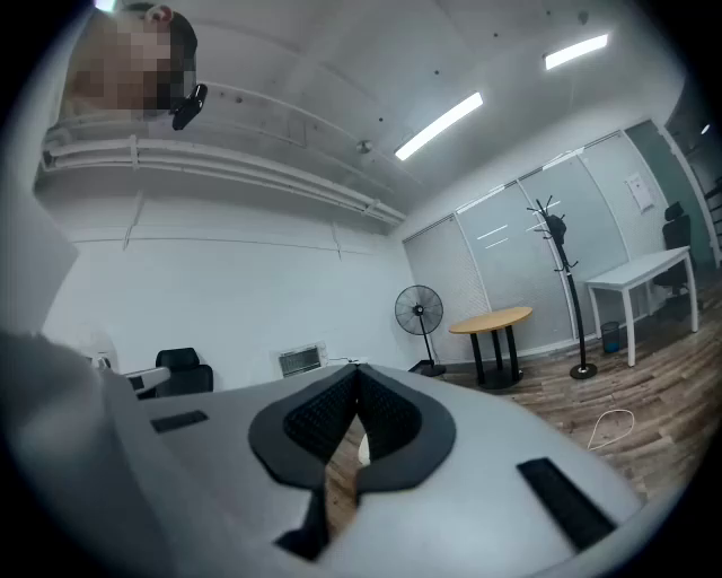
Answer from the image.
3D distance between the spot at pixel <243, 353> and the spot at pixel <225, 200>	168 cm
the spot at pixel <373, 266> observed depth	281 cm
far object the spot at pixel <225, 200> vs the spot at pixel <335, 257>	the spot at pixel <335, 257>
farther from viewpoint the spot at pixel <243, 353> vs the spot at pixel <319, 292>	the spot at pixel <319, 292>
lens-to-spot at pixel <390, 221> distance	301 cm
